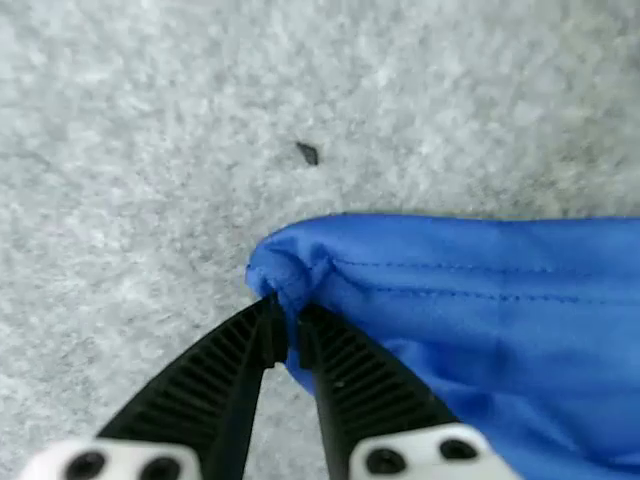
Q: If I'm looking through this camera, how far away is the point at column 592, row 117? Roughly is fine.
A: It's 4in away.
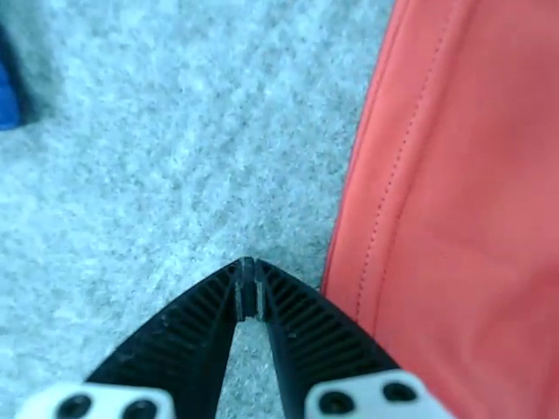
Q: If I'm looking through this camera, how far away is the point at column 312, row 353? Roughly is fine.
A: It's 3in away.
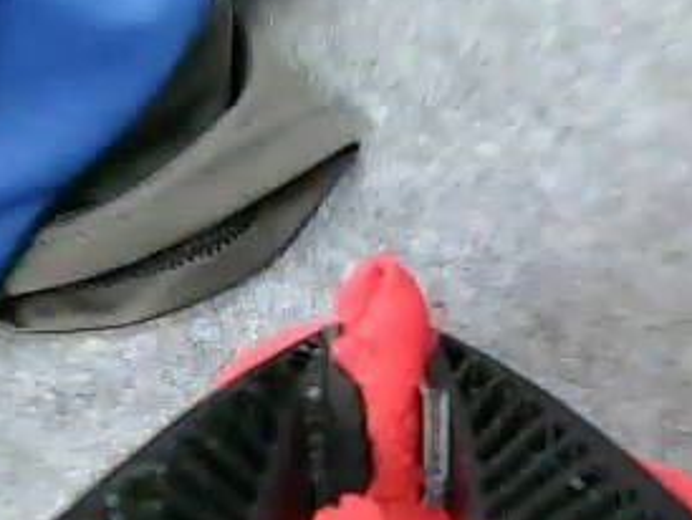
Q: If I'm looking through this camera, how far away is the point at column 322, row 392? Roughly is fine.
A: It's 5in away.
